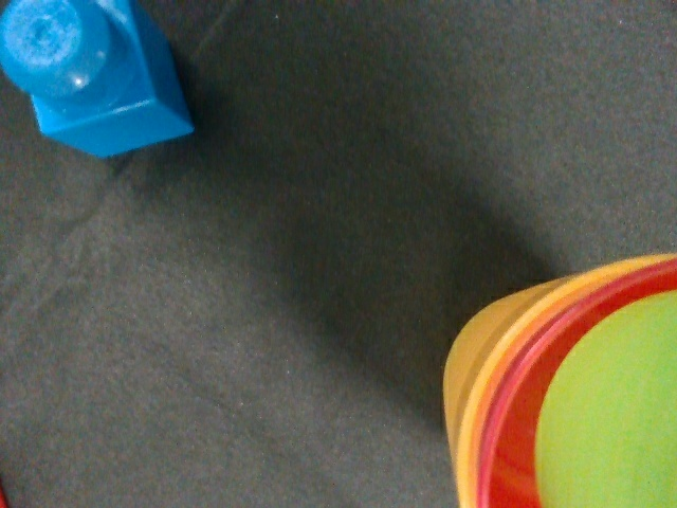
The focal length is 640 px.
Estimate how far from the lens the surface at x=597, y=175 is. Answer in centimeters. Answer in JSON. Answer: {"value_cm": 20}
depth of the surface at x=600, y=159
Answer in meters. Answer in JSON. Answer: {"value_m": 0.20}
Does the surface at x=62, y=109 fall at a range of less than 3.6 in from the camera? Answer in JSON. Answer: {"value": false}
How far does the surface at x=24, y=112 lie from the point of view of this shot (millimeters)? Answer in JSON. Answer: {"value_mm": 203}
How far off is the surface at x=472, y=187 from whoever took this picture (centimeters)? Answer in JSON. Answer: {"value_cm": 20}
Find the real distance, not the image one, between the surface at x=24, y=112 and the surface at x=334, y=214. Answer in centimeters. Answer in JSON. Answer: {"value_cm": 10}
